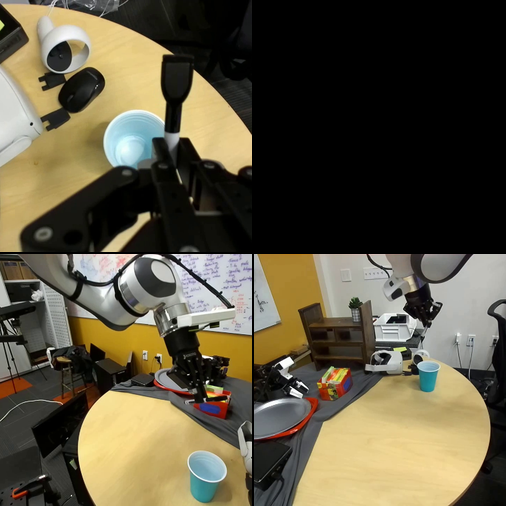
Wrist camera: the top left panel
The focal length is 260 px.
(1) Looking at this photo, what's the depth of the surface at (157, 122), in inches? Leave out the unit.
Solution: 14.6
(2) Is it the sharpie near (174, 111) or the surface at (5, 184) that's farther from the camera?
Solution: surface at (5, 184)
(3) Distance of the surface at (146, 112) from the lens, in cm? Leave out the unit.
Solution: 36.7
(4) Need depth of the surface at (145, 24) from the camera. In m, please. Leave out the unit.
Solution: 1.401
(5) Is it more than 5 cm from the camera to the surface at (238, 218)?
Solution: yes
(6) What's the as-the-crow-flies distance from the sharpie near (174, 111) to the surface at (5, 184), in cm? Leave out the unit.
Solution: 38.7
